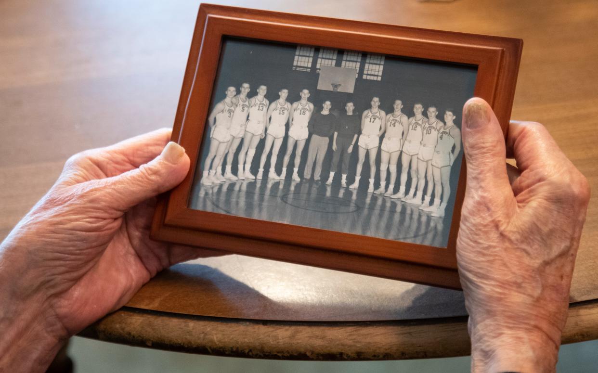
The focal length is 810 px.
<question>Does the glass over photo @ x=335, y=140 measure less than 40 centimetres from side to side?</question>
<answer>yes</answer>
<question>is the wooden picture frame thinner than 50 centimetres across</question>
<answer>yes</answer>
